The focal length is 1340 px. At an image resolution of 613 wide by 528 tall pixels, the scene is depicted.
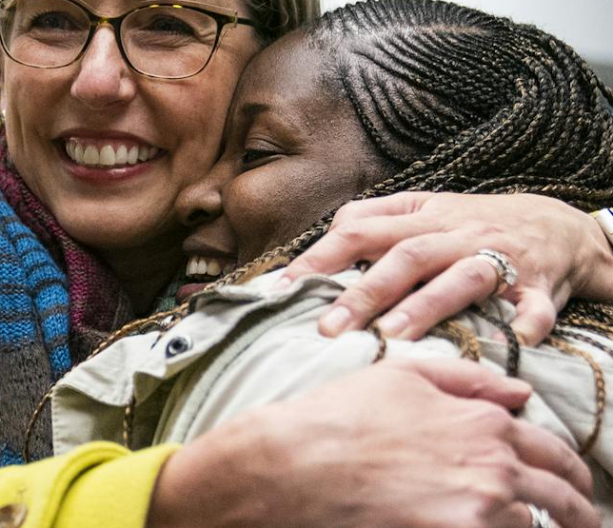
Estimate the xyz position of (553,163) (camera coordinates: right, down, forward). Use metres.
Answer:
(0.29, -0.12, 1.60)

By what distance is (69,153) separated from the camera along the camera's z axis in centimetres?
188

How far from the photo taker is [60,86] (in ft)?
6.02

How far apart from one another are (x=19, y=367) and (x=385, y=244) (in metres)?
0.53

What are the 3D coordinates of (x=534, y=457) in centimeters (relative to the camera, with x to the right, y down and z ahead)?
(20, 17, 119)

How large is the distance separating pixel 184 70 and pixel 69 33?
0.17 m

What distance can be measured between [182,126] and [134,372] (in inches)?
25.5

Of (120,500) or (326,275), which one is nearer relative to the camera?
(120,500)

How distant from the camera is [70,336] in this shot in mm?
1741

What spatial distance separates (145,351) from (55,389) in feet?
0.32

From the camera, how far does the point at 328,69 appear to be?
5.36 ft

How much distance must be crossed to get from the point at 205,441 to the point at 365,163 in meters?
0.52

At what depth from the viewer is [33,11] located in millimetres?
1864

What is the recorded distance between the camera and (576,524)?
1.20 meters

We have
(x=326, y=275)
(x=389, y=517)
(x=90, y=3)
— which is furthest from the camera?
(x=90, y=3)

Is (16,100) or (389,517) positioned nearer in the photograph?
(389,517)

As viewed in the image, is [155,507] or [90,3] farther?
[90,3]

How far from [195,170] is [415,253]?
63 centimetres

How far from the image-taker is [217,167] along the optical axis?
1791 mm

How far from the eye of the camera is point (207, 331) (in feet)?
4.08

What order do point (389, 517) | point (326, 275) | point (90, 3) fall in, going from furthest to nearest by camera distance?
point (90, 3) > point (326, 275) > point (389, 517)

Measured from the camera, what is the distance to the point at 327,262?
1354 millimetres

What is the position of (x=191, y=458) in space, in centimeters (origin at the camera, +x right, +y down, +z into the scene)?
(-10, 17, 114)
